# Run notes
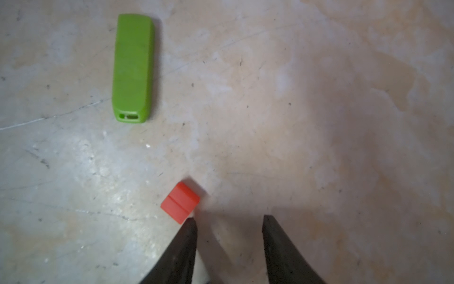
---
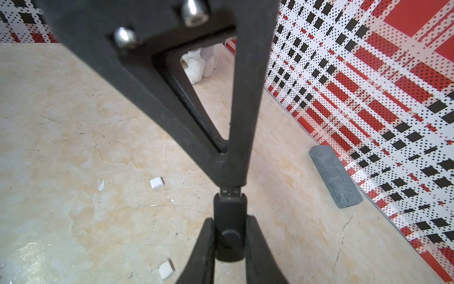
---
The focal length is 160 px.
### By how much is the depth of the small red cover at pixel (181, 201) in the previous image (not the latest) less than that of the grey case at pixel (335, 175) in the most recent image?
327 millimeters

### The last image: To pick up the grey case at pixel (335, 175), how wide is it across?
~69 millimeters

